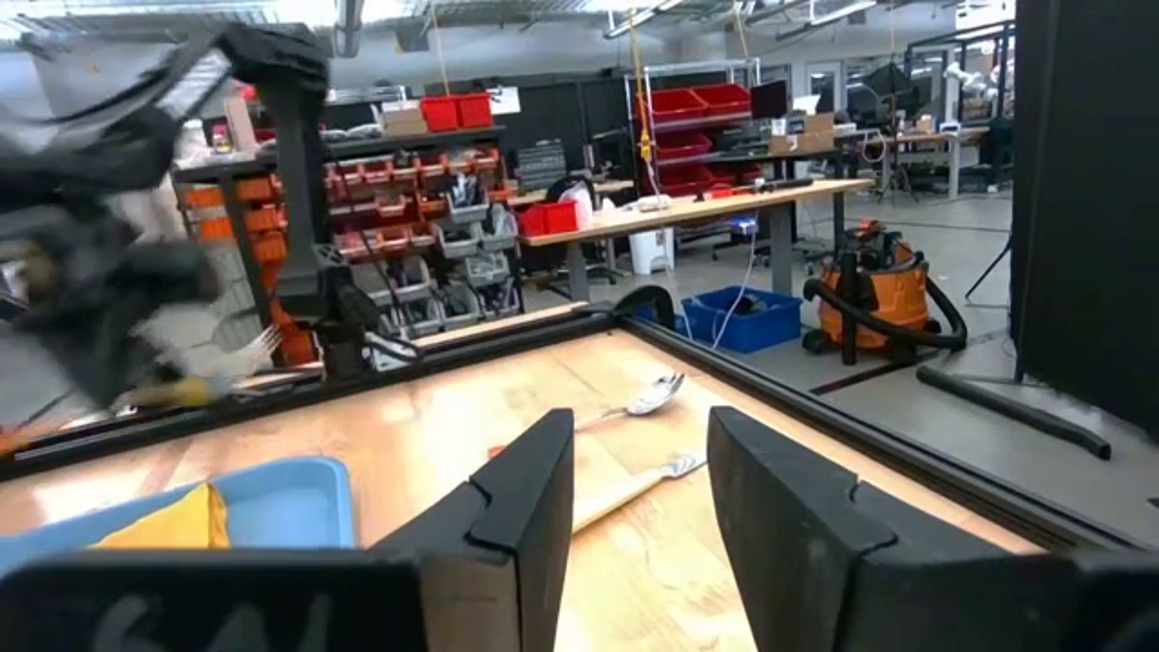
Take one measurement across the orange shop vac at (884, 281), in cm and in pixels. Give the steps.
Physical size: about 53.1 cm
Opposite edges: (884, 227), (884, 352)
Size in pixels = 352 - 227 = 125 px
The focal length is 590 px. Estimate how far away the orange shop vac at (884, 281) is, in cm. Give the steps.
Distance from the camera = focal length * physical size / size in pixels = 590 * 53.1 / 125 = 250.6 cm
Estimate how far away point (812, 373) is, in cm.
251.5
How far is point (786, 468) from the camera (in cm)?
7.8
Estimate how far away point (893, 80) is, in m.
4.593
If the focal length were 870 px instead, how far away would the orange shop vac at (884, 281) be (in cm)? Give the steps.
Distance from the camera = focal length * physical size / size in pixels = 870 * 53.1 / 125 = 369.6 cm
